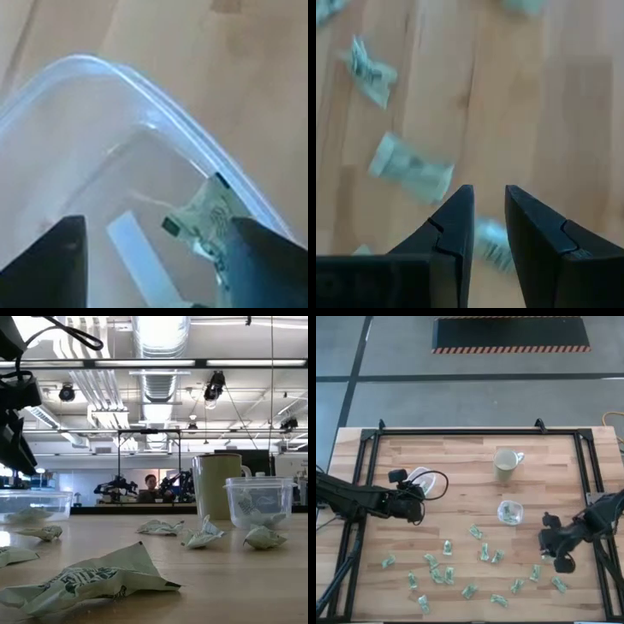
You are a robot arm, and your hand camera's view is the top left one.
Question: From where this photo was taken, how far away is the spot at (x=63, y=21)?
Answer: 0.244 m, roughly.

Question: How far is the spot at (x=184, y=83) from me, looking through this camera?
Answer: Depth: 0.208 m.

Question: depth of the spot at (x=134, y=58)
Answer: Depth: 0.221 m.

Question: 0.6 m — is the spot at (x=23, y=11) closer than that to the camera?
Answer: Yes.

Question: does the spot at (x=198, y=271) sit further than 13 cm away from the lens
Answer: Yes.

